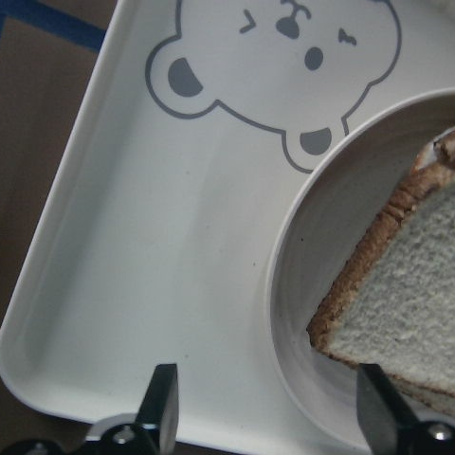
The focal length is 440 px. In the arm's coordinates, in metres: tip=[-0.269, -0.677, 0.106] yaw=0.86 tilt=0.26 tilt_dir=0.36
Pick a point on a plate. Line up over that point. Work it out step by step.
Plate: at (335, 208)
Where the gripper would land: (226, 313)
Error right in the image ≈ 0.054 m
Error up in the image ≈ 0.053 m
Image right, in the arm's axes = (cos(yaw), sin(yaw)) = (cos(0.86), sin(0.86)) = (0.652, 0.758)
Image up, in the arm's axes = (-sin(yaw), cos(yaw)) = (-0.758, 0.652)
Move = error right * image right + error up * image up = 0.054 * (0.652, 0.758) + 0.053 * (-0.758, 0.652) = (-0.005, 0.075) m
Goal = tip + move = (-0.269, -0.677) + (-0.005, 0.075) = (-0.274, -0.602) m
Length of the move = sqrt((-0.005)^2 + 0.075^2) = 0.075 m
Lined up before moving (within 0.02 m)? 0.075 >= 0.02, so no
